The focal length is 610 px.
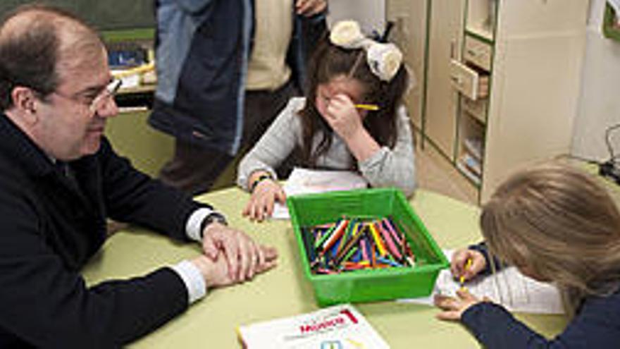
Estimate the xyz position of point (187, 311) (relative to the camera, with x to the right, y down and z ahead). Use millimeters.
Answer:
(-226, 254, 1118)

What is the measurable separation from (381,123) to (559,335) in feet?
2.75

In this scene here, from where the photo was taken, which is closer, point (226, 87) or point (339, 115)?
point (339, 115)

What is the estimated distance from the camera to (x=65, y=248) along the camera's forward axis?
1.21 metres

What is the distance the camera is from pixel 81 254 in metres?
1.26

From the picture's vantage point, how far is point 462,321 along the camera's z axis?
3.47 ft

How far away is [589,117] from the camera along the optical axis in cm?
276

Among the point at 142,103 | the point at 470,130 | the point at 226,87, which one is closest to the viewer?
the point at 226,87

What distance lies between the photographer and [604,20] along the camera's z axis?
2518mm

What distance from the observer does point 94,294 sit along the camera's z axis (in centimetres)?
103

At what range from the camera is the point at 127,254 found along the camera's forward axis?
132 cm

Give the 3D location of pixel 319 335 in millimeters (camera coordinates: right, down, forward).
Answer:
(16, 273, 1025)

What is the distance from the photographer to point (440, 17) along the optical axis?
343 cm

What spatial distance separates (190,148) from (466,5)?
5.58ft

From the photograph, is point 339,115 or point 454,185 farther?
point 454,185

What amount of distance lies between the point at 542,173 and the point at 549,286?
28 cm

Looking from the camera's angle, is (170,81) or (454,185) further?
(454,185)

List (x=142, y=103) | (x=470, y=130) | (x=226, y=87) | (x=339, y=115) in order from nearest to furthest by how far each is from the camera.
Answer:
(x=339, y=115) → (x=226, y=87) → (x=142, y=103) → (x=470, y=130)

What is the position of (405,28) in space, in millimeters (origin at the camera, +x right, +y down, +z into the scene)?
(635, -969, 4023)

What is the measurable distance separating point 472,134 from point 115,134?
189cm

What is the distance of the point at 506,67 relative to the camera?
9.09ft

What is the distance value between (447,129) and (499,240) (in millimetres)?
2539

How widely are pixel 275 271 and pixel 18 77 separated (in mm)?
603
